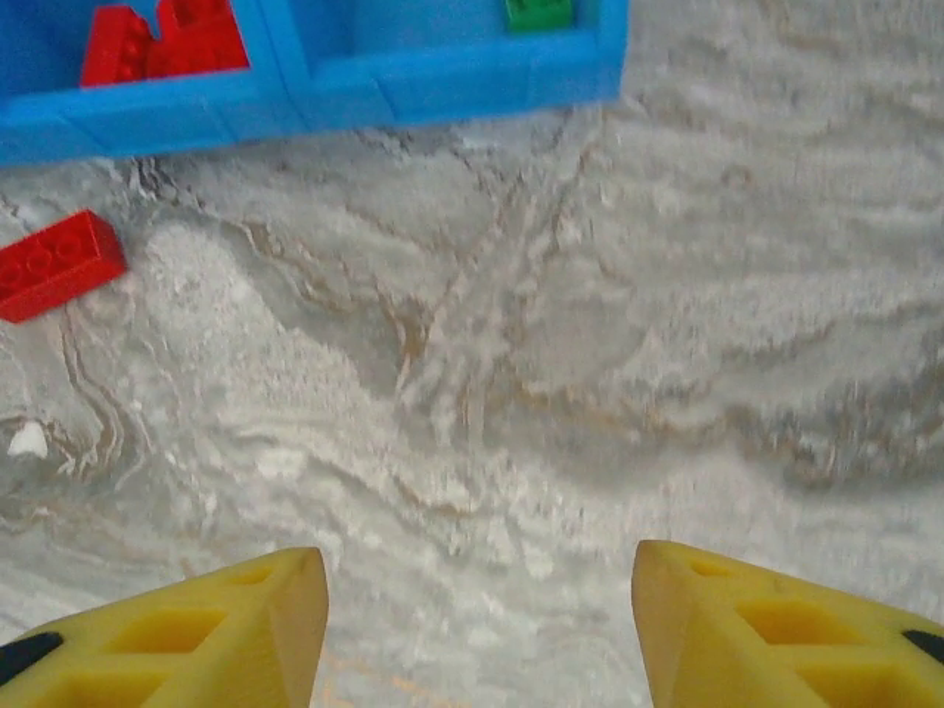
The along-axis distance from the fingertips to the red lego at (74, 257) works out to 21cm.
To point right at the blue bin at (339, 65), the image-frame shift for the gripper is up.
The fingertips would draw even with the blue bin at (339, 65) after a forward move of 22cm.
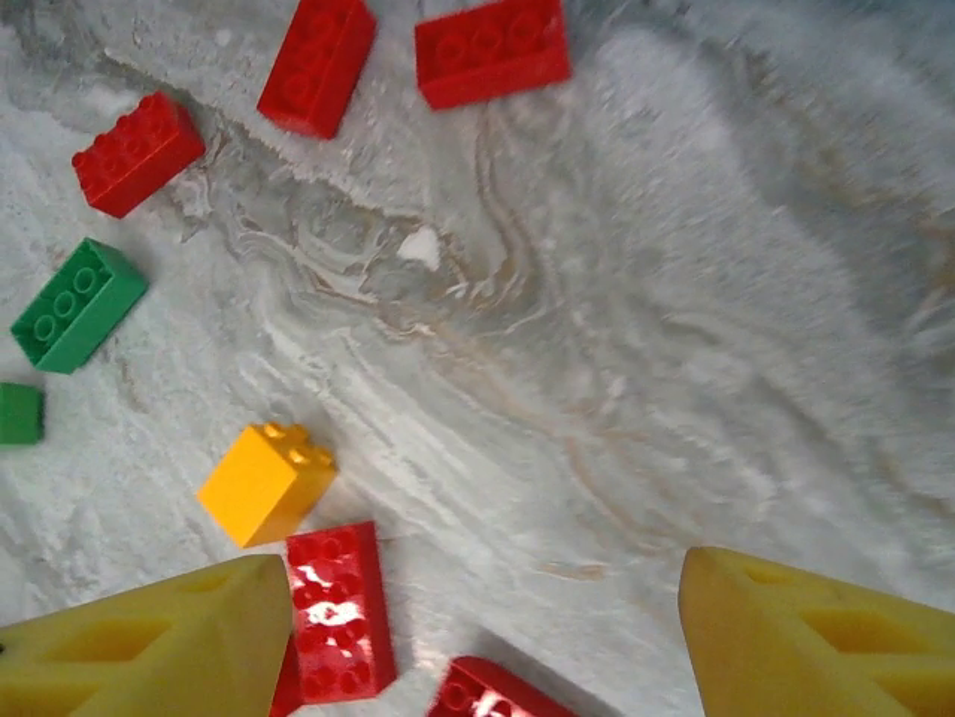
The along-axis distance from the fingertips to the orange-yellow brick at (270, 478) works out to 12cm.
To point right at the red lego at (154, 141), the image-frame shift for the gripper is up.
The fingertips would draw even with the red lego at (154, 141) after a forward move of 24cm.
